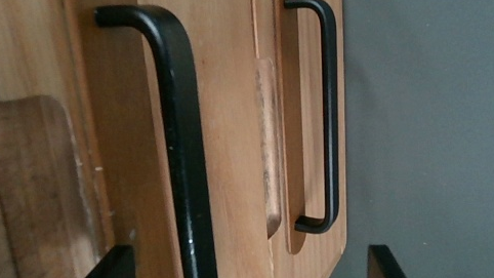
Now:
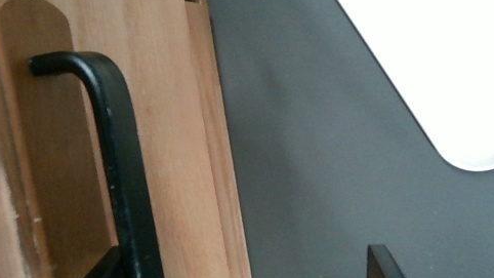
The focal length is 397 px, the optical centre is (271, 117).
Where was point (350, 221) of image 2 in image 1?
[470, 192]
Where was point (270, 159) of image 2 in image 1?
[387, 115]
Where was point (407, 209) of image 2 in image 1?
out of view
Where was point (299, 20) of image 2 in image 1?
out of view
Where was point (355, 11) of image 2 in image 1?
out of view
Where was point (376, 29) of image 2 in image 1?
out of view
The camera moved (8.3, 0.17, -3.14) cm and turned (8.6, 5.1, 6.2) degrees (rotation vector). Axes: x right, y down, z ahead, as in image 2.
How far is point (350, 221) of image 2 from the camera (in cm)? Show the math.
Same point in image 1: (470, 192)
Lens distortion: small
With the camera's turn undone = (470, 192) rotated by (-8.6, -5.1, -6.2) degrees = (444, 231)
Shift in x = 444 - 350 = 94 px
Pixels from centre = 444 - 271 = 173 px
Depth = (focal length * move right - pixels from centre * move ahead) / shift = (397 * 8.3 - 173 * (-3.14)) / 94 = (3295.1 - (-543.22)) / 94 = 3838.32 / 94 = 40.8 cm
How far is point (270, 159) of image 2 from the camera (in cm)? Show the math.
Same point in image 1: (387, 115)
Lens distortion: small
With the camera's turn undone = (387, 115) rotated by (-8.6, -5.1, -6.2) degrees = (353, 164)
Shift in x = 353 - 270 = 83 px
Pixels from centre = 353 - 271 = 82 px
Depth = (focal length * move right - pixels from centre * move ahead) / shift = (397 * 8.3 - 82 * (-3.14)) / 83 = (3295.1 - (-257.48)) / 83 = 3552.58 / 83 = 42.8 cm
